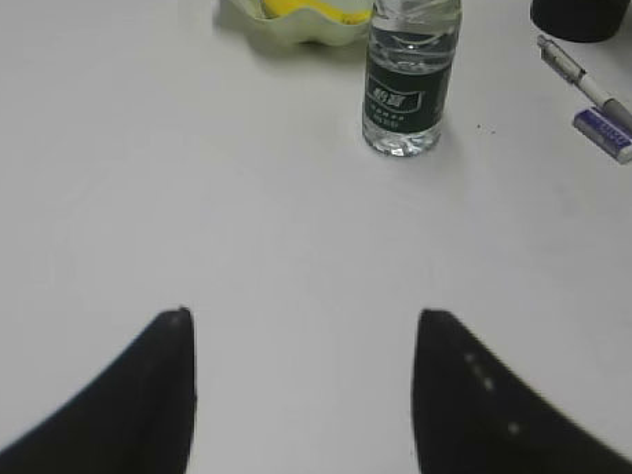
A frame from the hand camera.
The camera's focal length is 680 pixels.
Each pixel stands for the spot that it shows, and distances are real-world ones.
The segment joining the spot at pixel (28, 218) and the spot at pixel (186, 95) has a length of 15.8 cm.
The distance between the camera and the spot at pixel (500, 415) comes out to 8.7 cm.
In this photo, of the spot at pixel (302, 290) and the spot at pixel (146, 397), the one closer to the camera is the spot at pixel (146, 397).
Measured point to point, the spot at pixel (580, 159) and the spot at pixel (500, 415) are 45.0 cm apart.
